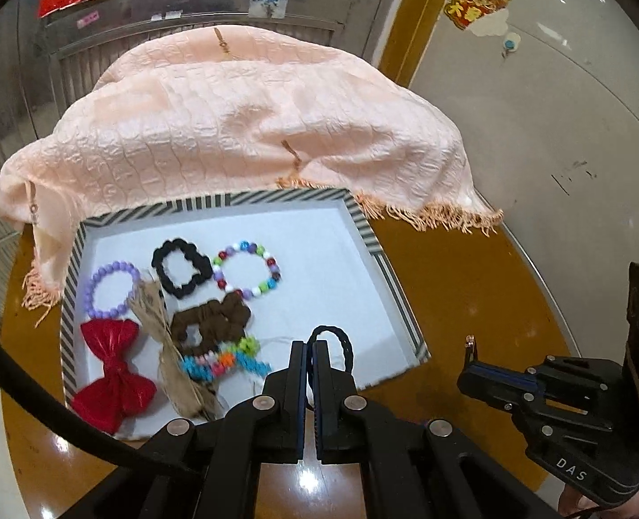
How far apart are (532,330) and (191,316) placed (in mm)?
486

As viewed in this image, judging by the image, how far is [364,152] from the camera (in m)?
0.357

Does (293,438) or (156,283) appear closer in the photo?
(293,438)

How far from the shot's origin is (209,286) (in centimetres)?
25.5

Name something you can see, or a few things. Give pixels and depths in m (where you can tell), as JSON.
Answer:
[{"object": "black braided hair tie", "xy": [341, 341]}, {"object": "beige bow", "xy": [168, 335], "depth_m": 0.191}, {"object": "pink fringed cloth", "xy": [239, 126], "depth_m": 0.303}, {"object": "red bow", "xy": [112, 375], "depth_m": 0.162}, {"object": "striped tray", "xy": [368, 229], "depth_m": 0.310}]

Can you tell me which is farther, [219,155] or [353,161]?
[353,161]

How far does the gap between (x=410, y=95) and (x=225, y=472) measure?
1.897 feet

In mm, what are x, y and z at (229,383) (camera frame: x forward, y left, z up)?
(209, 77, -106)

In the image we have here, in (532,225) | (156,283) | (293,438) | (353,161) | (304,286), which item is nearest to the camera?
(293,438)

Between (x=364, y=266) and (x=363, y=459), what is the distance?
0.875 ft

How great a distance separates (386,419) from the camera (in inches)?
2.64

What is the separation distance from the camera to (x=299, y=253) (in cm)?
30.6

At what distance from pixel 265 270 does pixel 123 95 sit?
0.296 meters

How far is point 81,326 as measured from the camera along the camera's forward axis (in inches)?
6.89

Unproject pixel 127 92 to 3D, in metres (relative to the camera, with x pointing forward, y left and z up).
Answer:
(0.240, 0.245, 0.224)

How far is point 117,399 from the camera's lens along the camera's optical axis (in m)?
0.152

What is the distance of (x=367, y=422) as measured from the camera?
0.066m

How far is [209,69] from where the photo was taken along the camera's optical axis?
1.037 feet
